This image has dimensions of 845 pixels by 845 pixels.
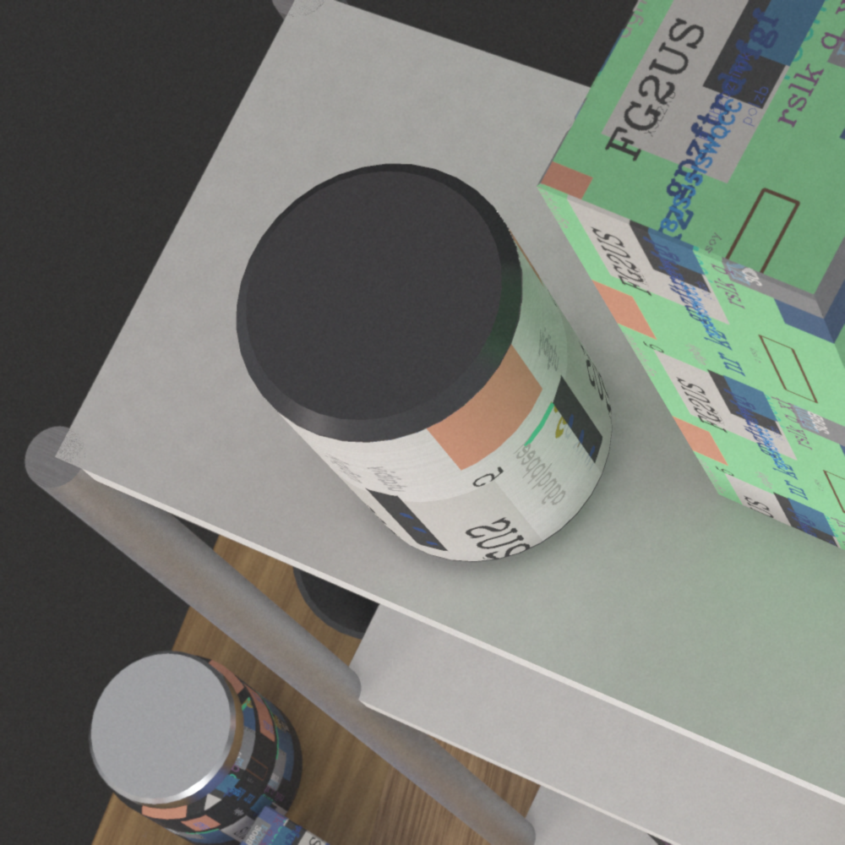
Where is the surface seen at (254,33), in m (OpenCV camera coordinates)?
(-0.134, -0.311, 2.332)

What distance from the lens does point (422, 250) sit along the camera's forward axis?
0.719 m

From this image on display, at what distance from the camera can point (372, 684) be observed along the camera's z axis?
109.9 centimetres

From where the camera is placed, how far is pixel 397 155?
85.6cm

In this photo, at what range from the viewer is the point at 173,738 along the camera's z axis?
1.322m

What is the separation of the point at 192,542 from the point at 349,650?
1.605 ft

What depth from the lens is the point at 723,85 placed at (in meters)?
0.601

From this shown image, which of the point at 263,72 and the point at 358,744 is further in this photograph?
the point at 358,744

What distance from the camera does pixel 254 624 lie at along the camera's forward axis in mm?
995

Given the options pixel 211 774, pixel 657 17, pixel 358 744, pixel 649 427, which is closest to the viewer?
pixel 657 17

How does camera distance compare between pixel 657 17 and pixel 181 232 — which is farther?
pixel 181 232

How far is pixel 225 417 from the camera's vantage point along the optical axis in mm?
843

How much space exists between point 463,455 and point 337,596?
65.7cm

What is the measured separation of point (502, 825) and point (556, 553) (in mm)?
516

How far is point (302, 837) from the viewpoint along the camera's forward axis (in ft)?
4.402

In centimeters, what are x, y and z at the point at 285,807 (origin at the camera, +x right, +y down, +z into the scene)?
(-6.5, 18.3, 138.6)

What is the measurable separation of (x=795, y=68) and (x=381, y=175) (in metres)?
0.158

